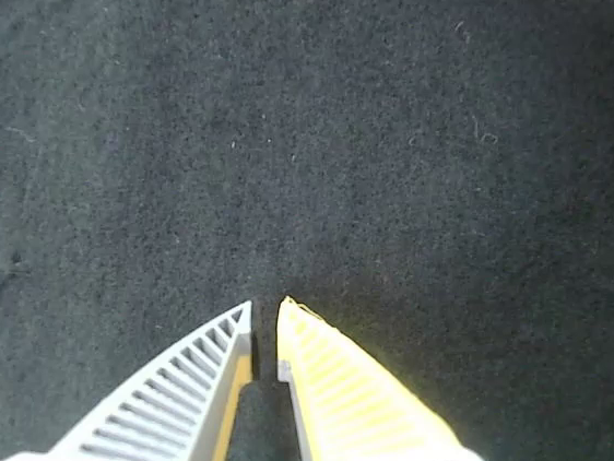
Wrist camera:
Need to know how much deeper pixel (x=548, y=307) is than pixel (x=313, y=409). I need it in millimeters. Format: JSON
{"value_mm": 39}
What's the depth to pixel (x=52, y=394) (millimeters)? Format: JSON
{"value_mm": 136}
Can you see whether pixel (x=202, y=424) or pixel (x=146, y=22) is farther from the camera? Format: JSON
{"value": "pixel (x=146, y=22)"}
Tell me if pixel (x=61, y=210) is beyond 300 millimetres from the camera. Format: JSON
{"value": false}
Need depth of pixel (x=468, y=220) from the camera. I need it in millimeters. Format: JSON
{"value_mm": 132}
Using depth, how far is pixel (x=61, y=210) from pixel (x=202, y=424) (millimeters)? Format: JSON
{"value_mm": 86}
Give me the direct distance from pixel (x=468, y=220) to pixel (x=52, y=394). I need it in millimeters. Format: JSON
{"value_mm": 123}
